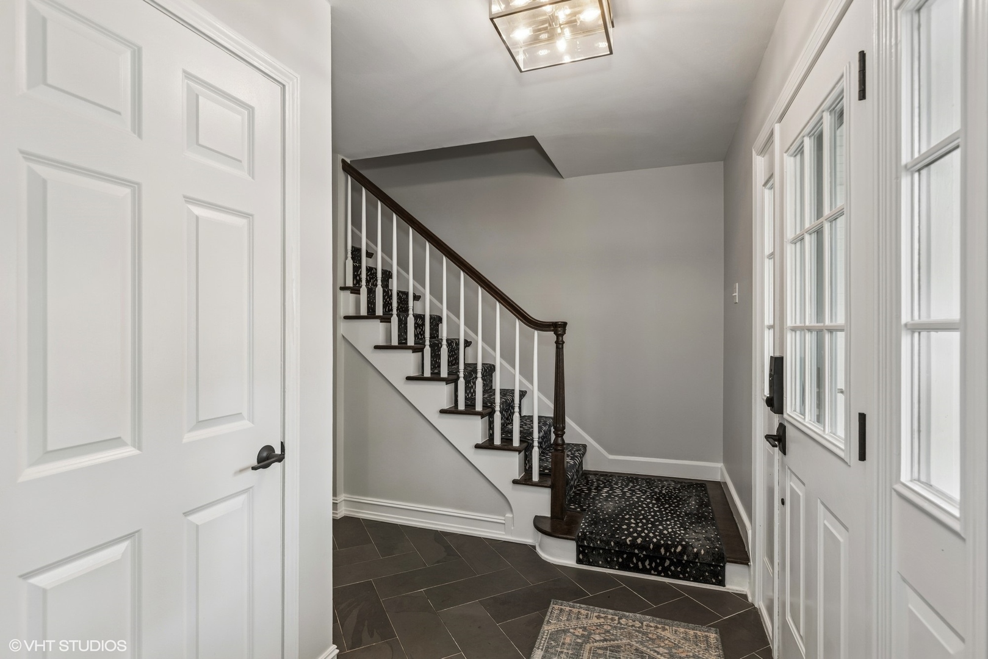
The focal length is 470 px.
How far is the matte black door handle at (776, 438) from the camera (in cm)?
166.0
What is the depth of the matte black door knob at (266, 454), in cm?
132.1
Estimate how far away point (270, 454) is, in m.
1.289
